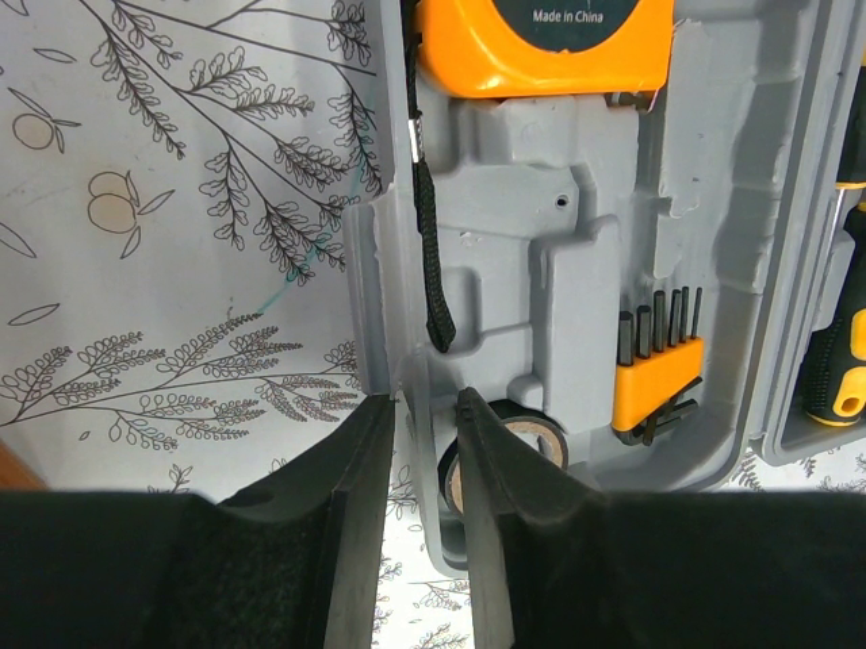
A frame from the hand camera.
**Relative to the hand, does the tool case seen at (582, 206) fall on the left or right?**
right

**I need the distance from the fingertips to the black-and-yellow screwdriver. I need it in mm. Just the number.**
158

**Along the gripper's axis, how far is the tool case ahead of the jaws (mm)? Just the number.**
34

